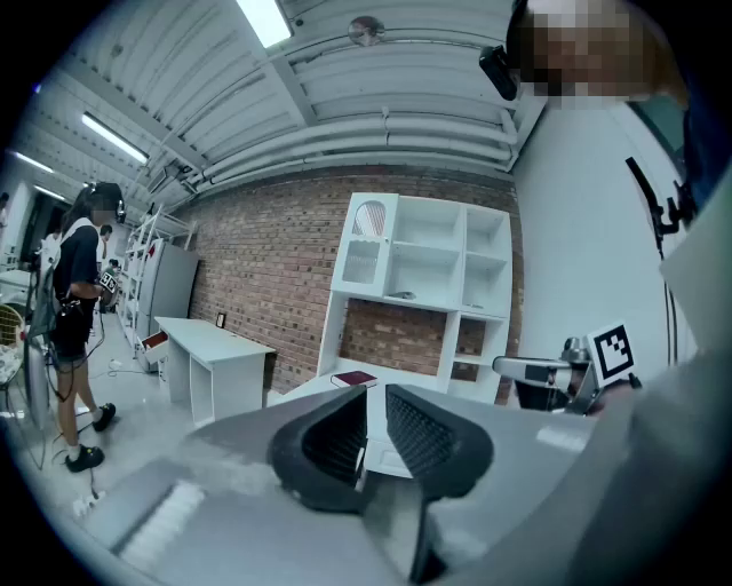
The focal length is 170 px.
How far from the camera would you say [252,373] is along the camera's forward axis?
1.051m

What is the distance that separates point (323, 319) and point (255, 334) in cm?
69.5

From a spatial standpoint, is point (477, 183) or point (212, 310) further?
point (212, 310)

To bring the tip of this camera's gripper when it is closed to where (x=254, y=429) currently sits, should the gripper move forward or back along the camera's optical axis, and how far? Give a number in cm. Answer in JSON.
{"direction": "back", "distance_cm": 5.9}

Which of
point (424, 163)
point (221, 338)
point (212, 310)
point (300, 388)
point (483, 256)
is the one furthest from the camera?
point (212, 310)

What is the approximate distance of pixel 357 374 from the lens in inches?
37.44

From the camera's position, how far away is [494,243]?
0.958m

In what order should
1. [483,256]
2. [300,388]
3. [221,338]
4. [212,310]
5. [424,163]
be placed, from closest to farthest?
[300,388], [483,256], [221,338], [424,163], [212,310]

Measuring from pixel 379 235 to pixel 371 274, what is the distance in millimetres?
231

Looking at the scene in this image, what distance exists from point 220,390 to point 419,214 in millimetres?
1707

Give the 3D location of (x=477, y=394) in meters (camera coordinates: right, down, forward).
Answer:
(0.652, 0.590, 0.870)

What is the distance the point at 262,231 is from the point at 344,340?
1.347 meters

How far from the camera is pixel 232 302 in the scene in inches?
57.69

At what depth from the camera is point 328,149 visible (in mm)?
1218

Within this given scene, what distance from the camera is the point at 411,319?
114.9 cm

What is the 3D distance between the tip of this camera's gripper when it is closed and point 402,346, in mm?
1086

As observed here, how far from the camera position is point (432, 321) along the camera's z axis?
3.679 ft

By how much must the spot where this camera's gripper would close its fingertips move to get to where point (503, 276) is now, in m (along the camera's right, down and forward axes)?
(0.749, -0.171, 0.724)

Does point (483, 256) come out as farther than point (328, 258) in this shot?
No

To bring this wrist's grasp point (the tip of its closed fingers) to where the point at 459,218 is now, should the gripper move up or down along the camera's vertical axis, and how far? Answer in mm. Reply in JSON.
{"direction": "up", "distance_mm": 546}

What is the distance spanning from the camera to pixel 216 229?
1.684 meters

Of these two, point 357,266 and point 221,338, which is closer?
point 357,266

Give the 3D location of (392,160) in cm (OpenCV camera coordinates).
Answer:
(21.0, -125.5, 134.1)

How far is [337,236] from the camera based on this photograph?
1.335 metres

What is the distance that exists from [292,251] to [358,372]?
1124 millimetres

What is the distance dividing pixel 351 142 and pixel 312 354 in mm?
1728

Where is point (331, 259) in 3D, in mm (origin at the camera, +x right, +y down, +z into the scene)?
(-305, -298, 1319)
